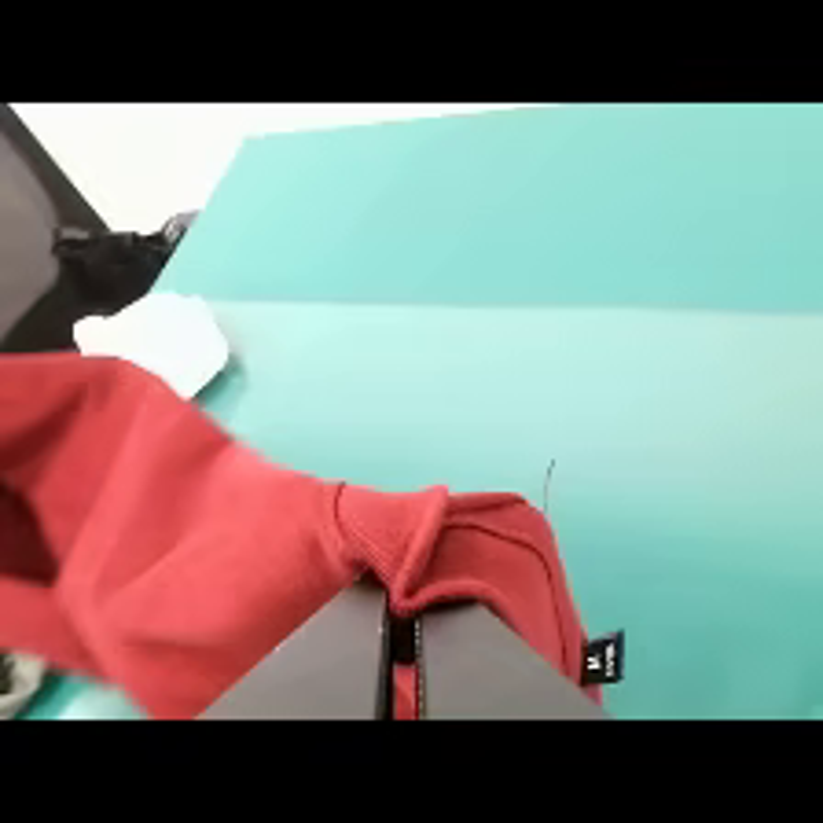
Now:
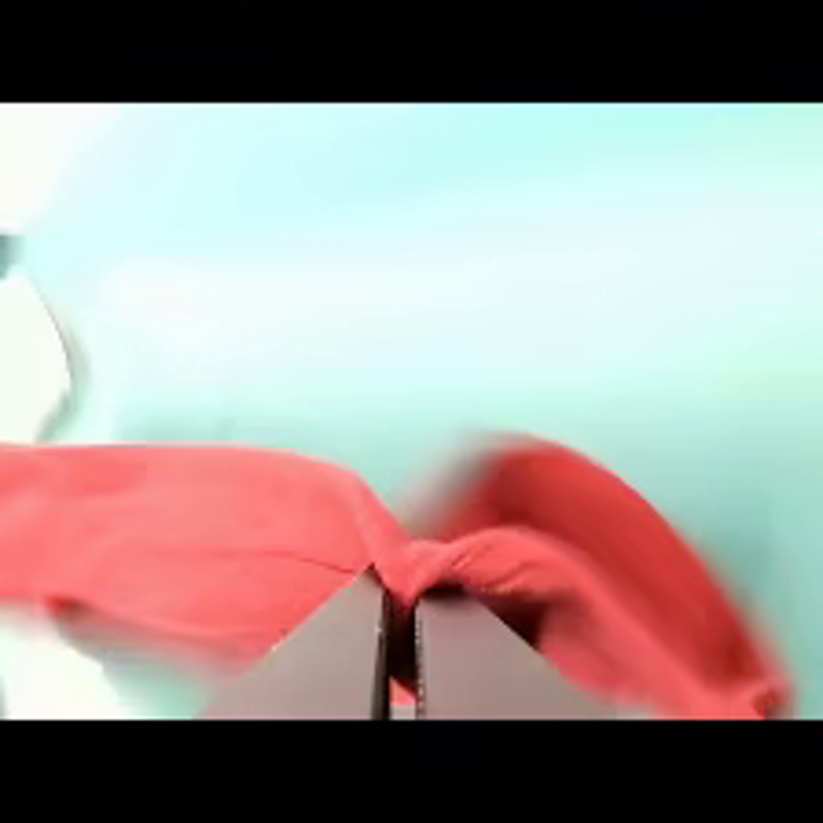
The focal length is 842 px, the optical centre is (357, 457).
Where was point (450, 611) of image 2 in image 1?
on the gripper
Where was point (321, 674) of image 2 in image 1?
on the gripper
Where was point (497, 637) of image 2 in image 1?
on the gripper
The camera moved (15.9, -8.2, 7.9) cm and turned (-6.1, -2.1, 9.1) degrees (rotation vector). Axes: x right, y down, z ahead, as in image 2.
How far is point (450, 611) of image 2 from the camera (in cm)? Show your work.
Same point in image 1: it moves with the camera, so can't triangulate
Estimated depth ~ 13.7 cm
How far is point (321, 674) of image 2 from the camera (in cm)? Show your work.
Same point in image 1: it moves with the camera, so can't triangulate
Estimated depth ~ 11.5 cm
